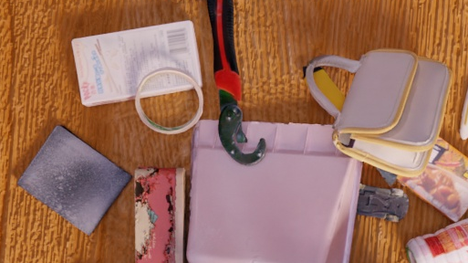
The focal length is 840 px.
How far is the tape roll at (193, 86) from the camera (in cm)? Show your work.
Endpoints: (134, 100), (204, 100)
True span ≈ 8.9 cm
Apparent span = 204 − 134 = 70 px
Distance from the camera = focal length × true span / apparent span = 840 × 8.9 / 70 = 106.8 cm
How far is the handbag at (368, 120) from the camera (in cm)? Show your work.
Endpoints: (305, 77), (450, 77)
True span ≈ 17.5 cm
Apparent span = 450 − 305 = 145 px
Distance from the camera = focal length × true span / apparent span = 840 × 17.5 / 145 = 101.4 cm
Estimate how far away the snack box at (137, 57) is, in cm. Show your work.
Endpoints: (76, 73), (198, 53)
True span ≈ 15.8 cm
Apparent span = √((198 − 76)² + (73 − 53)²) = 124 px
Distance from the camera = focal length × true span / apparent span = 840 × 15.8 / 124 = 107.0 cm
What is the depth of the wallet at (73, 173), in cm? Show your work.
Endpoints: (37, 152), (111, 205)
True span ≈ 11.8 cm
Apparent span = √((111 − 37)² + (205 − 152)²) = 91 px
Distance from the camera = focal length × true span / apparent span = 840 × 11.8 / 91 = 108.9 cm
